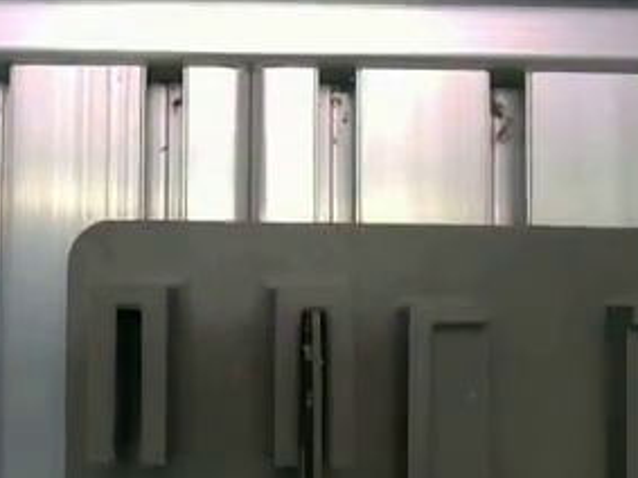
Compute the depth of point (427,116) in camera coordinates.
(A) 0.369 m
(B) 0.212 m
(B)
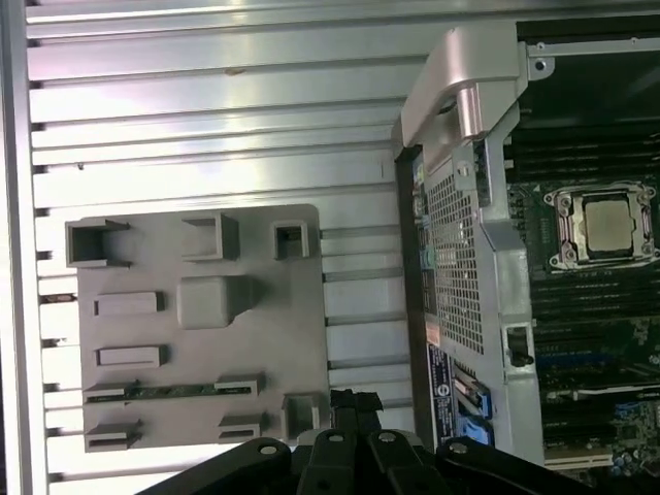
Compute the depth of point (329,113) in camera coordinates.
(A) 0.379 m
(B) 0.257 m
(A)
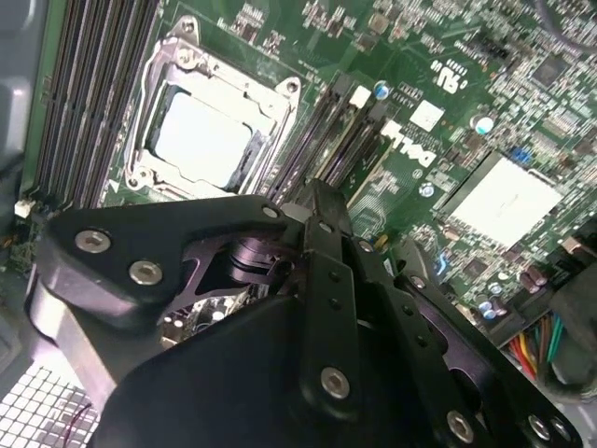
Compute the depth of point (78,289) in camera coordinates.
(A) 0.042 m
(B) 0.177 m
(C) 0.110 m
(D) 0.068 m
(D)
